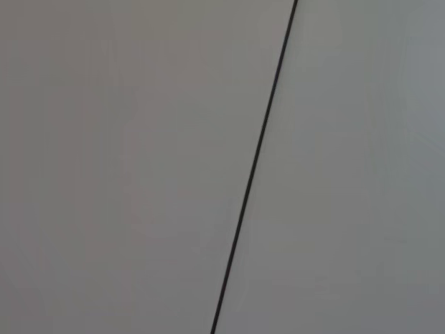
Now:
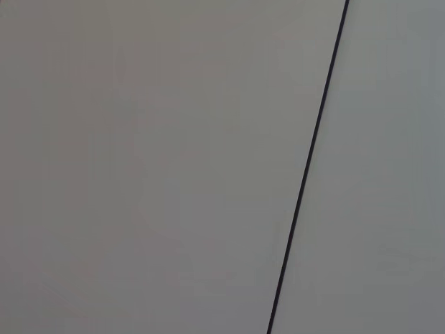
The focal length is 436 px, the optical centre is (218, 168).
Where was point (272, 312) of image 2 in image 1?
[222, 289]
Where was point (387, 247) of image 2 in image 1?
[335, 224]
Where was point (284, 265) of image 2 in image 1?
[235, 243]
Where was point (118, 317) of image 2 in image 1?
[64, 297]
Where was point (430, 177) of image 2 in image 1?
[378, 156]
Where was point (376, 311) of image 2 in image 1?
[323, 287]
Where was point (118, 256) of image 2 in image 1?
[64, 236]
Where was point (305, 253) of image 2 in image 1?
[255, 231]
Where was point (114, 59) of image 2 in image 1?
[62, 32]
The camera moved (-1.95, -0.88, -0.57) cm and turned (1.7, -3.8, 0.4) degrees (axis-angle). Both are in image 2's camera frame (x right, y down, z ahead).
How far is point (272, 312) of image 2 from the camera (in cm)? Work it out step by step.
Same point in image 1: (222, 289)
Lens distortion: small
Corrected for the turn = (222, 289) rotated by (-1.7, 3.8, -0.4) degrees = (252, 303)
Parallax in x = 252 - 272 = -20 px
Pixels from centre = 252 - 218 = 34 px
Depth = (focal length * move right - pixels from centre * move ahead) / parallax = (436 * (-1.95) - 34 * (-0.57)) / (-20) = (-850.2 - (-19.38)) / (-20) = -830.82 / (-20) = 41.5 cm
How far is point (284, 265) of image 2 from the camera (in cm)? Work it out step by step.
Same point in image 1: (235, 243)
Lens distortion: small
Corrected for the turn = (235, 243) rotated by (-1.7, 3.8, -0.4) degrees = (265, 257)
Parallax in x = 265 - 284 = -19 px
Pixels from centre = 265 - 218 = 47 px
Depth = (focal length * move right - pixels from centre * move ahead) / parallax = (436 * (-1.95) - 47 * (-0.57)) / (-19) = (-850.2 - (-26.79)) / (-19) = -823.41 / (-19) = 43.3 cm
